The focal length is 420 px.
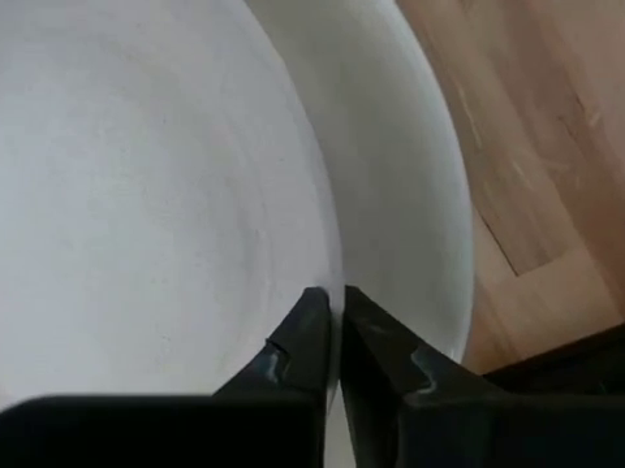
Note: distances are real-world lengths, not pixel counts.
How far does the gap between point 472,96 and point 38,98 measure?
0.158m

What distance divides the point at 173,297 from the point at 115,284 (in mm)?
22

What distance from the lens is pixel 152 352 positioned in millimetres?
154

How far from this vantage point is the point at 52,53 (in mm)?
132

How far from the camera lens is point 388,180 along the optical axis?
0.170 meters

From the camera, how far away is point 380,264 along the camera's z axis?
180mm

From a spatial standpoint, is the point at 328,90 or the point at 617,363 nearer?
the point at 328,90

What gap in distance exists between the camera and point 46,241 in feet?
0.481

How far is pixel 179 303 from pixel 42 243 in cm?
5.4

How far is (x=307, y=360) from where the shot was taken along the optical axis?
0.067 metres

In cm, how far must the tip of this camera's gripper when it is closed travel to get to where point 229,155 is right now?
5.6

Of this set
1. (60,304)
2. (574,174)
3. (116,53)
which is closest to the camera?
(116,53)

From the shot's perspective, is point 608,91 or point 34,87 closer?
point 34,87

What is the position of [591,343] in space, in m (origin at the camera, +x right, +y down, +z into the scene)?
(0.125, 0.049, 0.192)

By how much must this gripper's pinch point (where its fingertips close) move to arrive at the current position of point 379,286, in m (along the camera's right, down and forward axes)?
(0.023, 0.004, 0.072)

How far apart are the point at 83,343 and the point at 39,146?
0.239 feet

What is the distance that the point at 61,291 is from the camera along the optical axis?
14.9cm

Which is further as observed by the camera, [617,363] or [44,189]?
[617,363]

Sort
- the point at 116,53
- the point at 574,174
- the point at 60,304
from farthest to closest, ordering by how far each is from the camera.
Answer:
the point at 574,174 → the point at 60,304 → the point at 116,53

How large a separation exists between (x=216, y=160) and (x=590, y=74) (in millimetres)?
141

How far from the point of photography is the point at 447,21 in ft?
0.527

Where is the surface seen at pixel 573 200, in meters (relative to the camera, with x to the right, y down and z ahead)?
(0.107, -0.014, 0.177)

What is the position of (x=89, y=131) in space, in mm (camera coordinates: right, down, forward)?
(-75, -34, 137)

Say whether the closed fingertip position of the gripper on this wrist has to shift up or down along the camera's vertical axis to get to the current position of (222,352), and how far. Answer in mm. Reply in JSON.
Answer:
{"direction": "down", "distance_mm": 25}

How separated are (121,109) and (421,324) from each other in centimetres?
14.1

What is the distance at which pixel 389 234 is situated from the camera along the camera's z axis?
0.176 metres

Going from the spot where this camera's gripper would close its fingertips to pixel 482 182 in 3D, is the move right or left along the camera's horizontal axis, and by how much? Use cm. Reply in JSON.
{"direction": "right", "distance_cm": 6.6}
